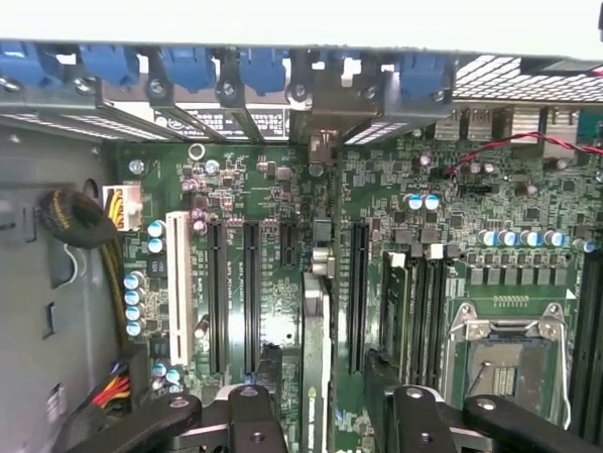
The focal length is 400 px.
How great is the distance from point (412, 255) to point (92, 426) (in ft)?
0.586

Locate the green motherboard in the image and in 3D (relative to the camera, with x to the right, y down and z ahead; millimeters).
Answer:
(287, 182), at (-8, -25, 226)

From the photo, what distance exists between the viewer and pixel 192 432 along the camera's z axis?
0.291 ft

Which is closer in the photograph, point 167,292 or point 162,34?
point 162,34

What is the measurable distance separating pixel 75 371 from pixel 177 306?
2.25 inches

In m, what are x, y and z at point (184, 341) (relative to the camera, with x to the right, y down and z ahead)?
(-0.065, 0.064, 0.220)

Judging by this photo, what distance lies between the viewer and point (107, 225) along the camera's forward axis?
18.5 cm

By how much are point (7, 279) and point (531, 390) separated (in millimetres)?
285

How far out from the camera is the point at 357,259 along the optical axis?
0.743 feet

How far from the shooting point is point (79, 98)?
0.372 feet

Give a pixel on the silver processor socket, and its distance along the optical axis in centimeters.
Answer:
[507, 358], 24.1 centimeters

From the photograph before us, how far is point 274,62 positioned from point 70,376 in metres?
0.175

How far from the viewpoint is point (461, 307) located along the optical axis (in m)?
0.237

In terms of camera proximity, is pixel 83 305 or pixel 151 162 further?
pixel 151 162

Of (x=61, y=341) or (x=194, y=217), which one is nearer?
(x=61, y=341)

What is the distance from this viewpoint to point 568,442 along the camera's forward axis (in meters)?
0.080

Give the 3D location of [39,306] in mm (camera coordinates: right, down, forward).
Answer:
(-109, 33, 165)

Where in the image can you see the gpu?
(317,323)

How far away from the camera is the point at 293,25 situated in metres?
0.073

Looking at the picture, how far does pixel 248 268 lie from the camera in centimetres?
23.0
